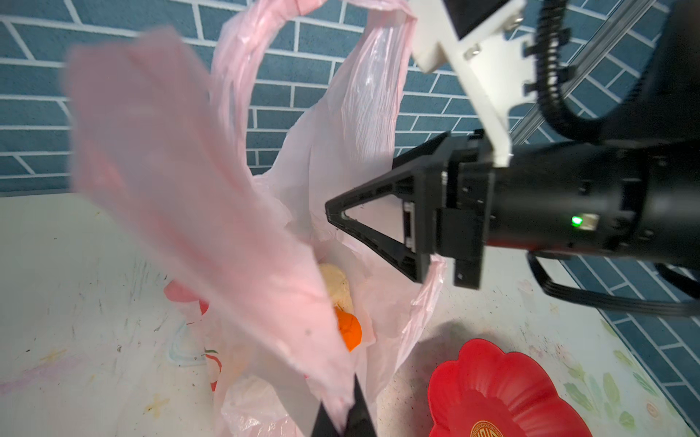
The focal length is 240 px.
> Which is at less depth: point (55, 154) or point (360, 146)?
point (360, 146)
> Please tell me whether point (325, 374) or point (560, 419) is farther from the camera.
point (560, 419)
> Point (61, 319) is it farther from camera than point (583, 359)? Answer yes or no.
no
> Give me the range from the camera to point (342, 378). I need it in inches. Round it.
3 inches
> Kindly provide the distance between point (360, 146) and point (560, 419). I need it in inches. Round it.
18 inches
